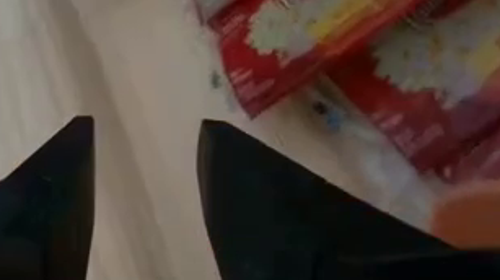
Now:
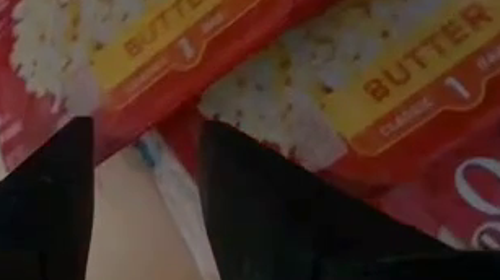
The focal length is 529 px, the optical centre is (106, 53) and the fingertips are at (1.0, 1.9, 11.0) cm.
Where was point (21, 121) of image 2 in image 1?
[252, 69]
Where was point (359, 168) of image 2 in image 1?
[495, 102]
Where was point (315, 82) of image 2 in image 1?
[459, 46]
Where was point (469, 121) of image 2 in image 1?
out of view
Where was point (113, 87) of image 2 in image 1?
[323, 36]
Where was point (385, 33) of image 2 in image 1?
out of view
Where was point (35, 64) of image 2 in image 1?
[264, 39]
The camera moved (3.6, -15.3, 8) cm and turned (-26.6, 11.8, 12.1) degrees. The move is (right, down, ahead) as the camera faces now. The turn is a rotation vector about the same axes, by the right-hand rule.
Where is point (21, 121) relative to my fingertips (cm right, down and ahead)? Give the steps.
Match in image 1: (252, 69)
Lens distortion: small
Without the rotation = (252, 69) rotated by (26.6, -11.8, -12.1) degrees = (120, -210)
Disparity in y = -210 − 121 = -331 px
Pixels from centre = -210 − 53 = -263 px
Depth = (focal length × move down − pixels from centre × move ahead) / disparity = (529 × (-15.3) − (-263) × 8) / (-331) = (-8093.7 − (-2104)) / (-331) = -5989.7 / (-331) = 18.1 cm
Right of the camera = (x − centre x) × depth / focal length = (21 − 106) × 18.1 / 529 = -2.9 cm
Down from the camera = (y − centre y) × depth / focal length = (121 − 53) × 18.1 / 529 = 2.3 cm
From the fingertips = (right, down, depth) − fingertips = (-2.9, 2.3, 18.1) − (1.0, 1.9, 11.0) = (-3.9, 0.4, 7.1) cm
Would closing now pinch that exact spot? no
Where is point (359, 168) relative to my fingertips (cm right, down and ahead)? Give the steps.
Match in image 1: (495, 102)
Lens distortion: small
Without the rotation = (495, 102) rotated by (26.6, -11.8, -12.1) degrees = (351, -216)
Disparity in y = -216 − 168 = -384 px
Pixels from centre = -216 − 53 = -269 px
Depth = (focal length × move down − pixels from centre × move ahead) / disparity = (529 × (-15.3) − (-269) × 8) / (-384) = (-8093.7 − (-2152)) / (-384) = -5941.7 / (-384) = 15.5 cm
Right of the camera = (x − centre x) × depth / focal length = (359 − 106) × 15.5 / 529 = 7.4 cm
Down from the camera = (y − centre y) × depth / focal length = (168 − 53) × 15.5 / 529 = 3.4 cm
From the fingertips = (right, down, depth) − fingertips = (7.4, 3.4, 15.5) − (1.0, 1.9, 11.0) = (6.4, 1.5, 4.5) cm
Would closing now pinch that exact spot? no
